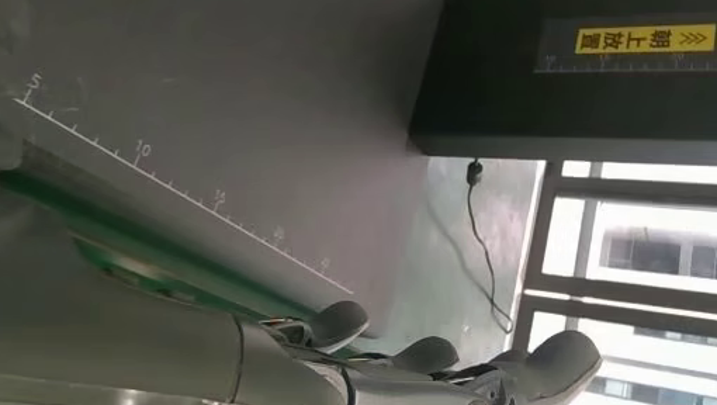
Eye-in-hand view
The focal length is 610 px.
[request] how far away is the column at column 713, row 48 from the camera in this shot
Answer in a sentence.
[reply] It's roughly 243 mm from the lens.
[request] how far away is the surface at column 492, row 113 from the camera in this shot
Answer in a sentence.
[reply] It's roughly 290 mm from the lens.
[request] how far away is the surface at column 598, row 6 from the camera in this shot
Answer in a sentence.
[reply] It's roughly 281 mm from the lens.
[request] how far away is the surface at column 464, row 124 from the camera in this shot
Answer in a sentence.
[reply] It's roughly 296 mm from the lens.
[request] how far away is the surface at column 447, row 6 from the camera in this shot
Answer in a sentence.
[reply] It's roughly 333 mm from the lens.
